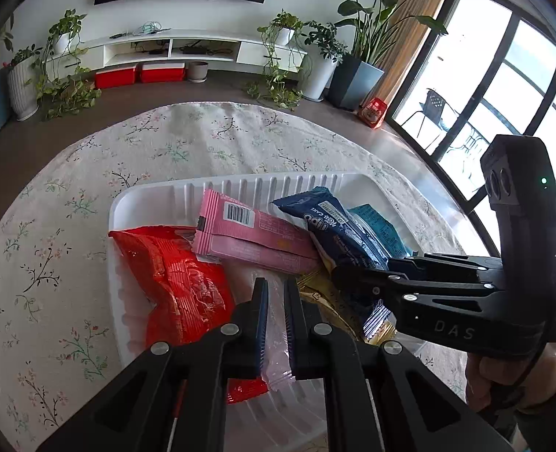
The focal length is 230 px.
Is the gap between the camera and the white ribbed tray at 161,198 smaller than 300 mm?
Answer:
yes
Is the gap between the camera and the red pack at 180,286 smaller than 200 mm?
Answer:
yes
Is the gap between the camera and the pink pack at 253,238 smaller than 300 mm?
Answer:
yes
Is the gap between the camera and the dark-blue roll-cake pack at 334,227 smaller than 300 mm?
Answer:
yes
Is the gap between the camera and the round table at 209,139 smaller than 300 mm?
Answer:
yes
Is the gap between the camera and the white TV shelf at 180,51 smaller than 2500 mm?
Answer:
yes
